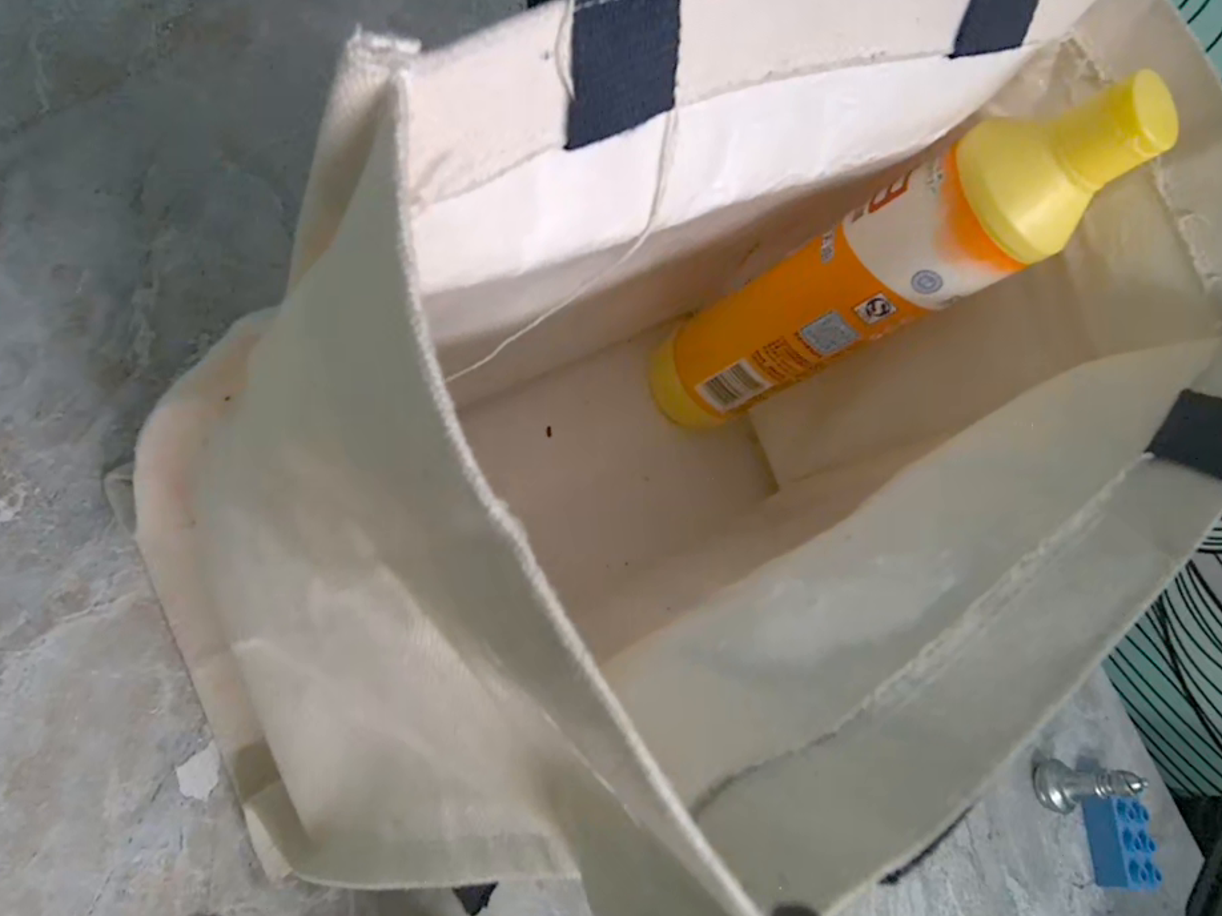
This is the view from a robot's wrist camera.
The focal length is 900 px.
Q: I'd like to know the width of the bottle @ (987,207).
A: For the bottle @ (987,207), the width is 4.9 cm.
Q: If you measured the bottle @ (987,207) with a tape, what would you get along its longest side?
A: The span of the bottle @ (987,207) along its longest direction is 24.0 cm.
